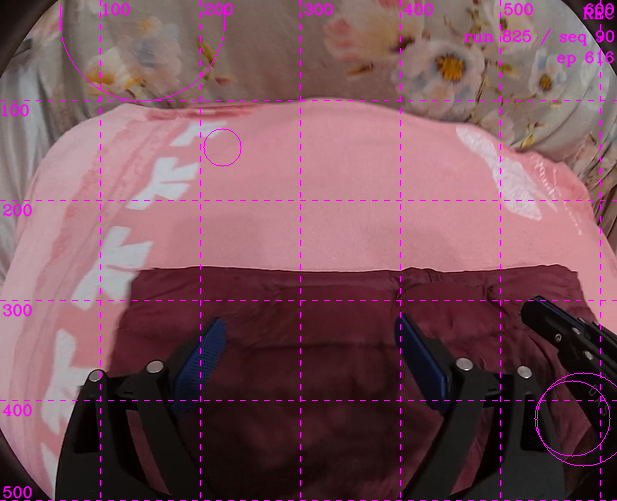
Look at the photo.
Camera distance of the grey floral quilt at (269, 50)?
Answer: 12.0 inches or so.
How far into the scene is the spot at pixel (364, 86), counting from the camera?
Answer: I'd estimate 14.9 inches.
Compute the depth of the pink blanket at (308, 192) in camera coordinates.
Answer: Around 10.8 inches.
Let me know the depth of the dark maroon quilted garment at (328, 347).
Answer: Estimated at 5.5 inches.
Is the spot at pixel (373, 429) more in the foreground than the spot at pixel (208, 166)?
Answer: Yes
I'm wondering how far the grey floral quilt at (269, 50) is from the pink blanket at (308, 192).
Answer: Roughly 11.6 inches.
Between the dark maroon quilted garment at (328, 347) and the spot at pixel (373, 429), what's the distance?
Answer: Roughly 2.4 inches in a straight line.
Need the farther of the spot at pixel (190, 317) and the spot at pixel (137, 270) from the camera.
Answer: The farther one is the spot at pixel (137, 270).
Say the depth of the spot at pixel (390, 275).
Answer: Its depth is about 7.2 inches.
